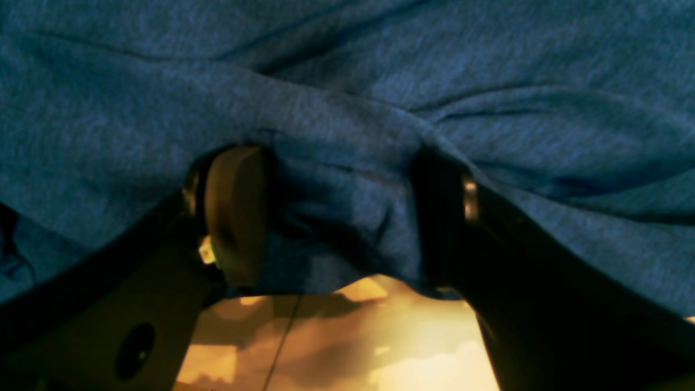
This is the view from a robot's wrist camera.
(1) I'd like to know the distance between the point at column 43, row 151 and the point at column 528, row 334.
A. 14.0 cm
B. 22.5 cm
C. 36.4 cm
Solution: A. 14.0 cm
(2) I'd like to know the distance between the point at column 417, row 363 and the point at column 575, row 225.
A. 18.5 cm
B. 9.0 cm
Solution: B. 9.0 cm
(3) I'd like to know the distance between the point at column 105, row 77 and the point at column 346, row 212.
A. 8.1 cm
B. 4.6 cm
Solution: A. 8.1 cm
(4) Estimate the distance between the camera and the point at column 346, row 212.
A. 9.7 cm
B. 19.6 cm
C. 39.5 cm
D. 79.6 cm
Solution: A. 9.7 cm
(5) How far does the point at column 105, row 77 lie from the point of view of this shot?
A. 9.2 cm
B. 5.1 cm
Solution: A. 9.2 cm
